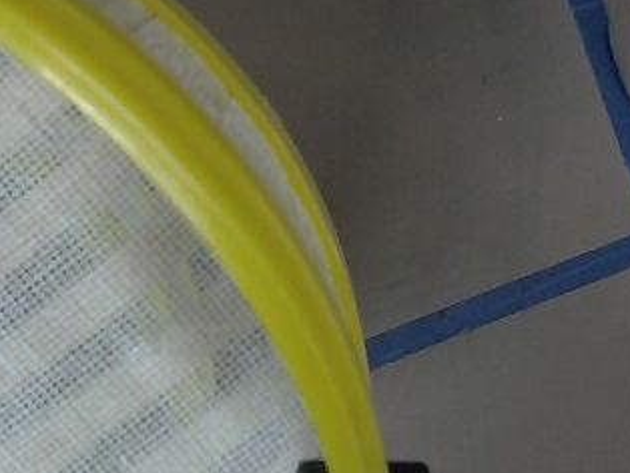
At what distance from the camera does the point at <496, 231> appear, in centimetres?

Roughly 29.2 cm from the viewpoint.

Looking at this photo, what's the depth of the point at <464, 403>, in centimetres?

It's about 30.5 cm away.

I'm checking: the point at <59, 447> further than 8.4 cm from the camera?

Yes.

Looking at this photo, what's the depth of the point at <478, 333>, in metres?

Somewhere near 0.300 m.

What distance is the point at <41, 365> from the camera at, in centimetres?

Depth: 16.1 cm.

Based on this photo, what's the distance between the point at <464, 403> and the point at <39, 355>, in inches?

About 6.9 in.

